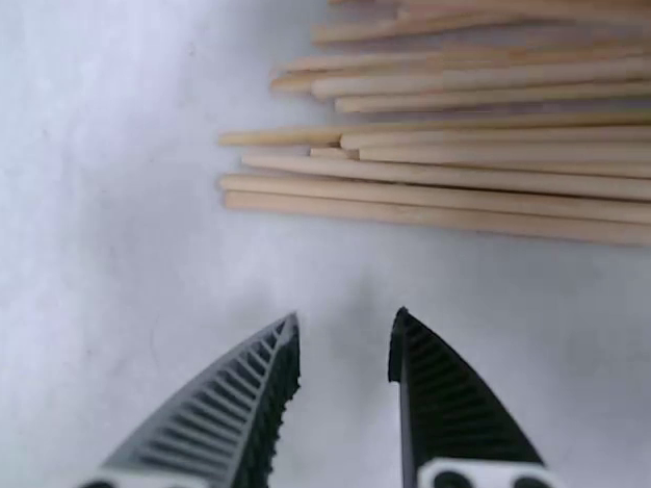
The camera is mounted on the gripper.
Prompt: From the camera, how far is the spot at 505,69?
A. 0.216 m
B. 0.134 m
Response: B

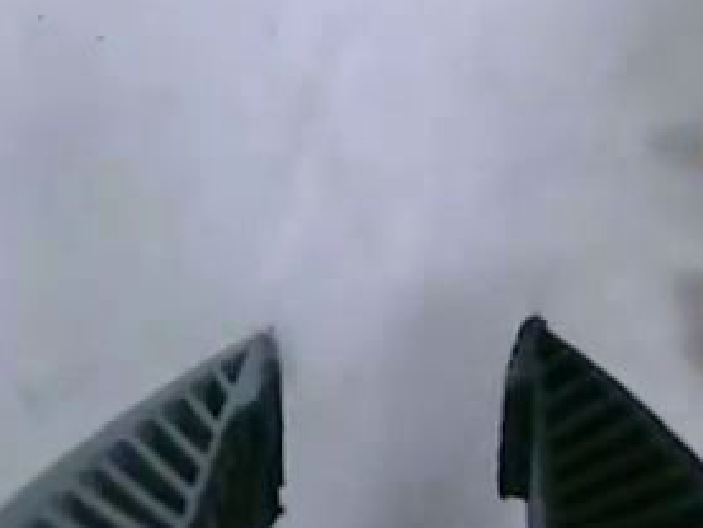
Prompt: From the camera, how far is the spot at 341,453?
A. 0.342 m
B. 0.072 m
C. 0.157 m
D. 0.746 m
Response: C

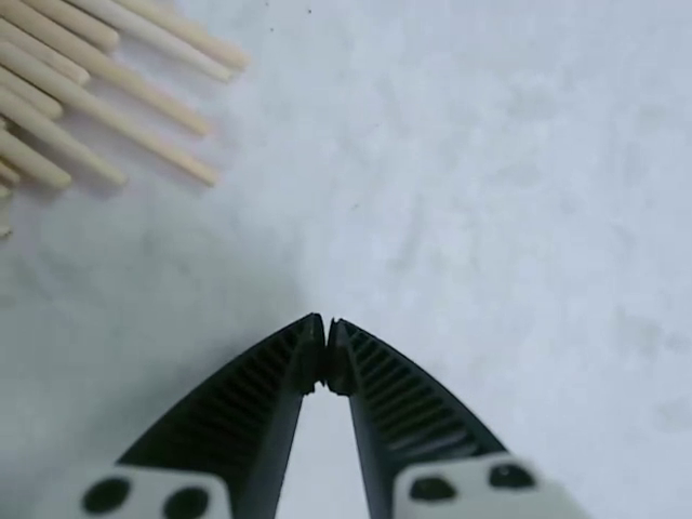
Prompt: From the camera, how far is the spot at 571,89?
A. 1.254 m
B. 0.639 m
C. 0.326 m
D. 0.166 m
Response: D

